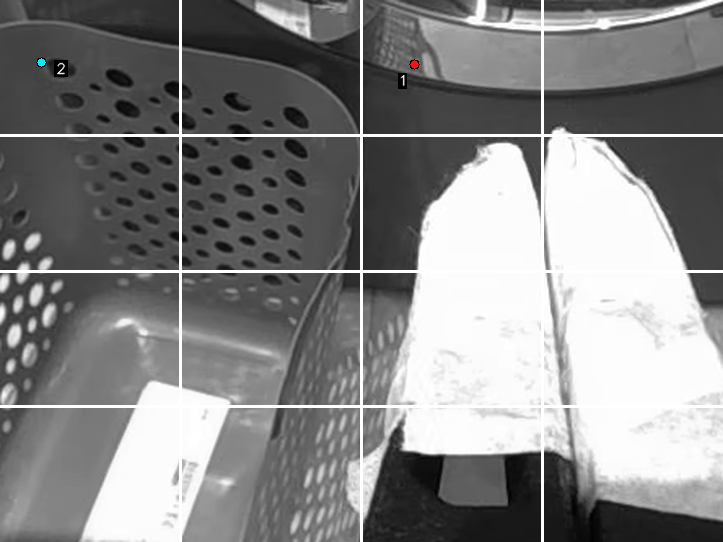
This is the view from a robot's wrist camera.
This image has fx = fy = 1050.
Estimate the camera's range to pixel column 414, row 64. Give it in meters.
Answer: roughly 0.616 meters
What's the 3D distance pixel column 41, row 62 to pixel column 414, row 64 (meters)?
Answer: roughly 0.234 meters
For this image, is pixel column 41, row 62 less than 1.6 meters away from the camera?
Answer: yes
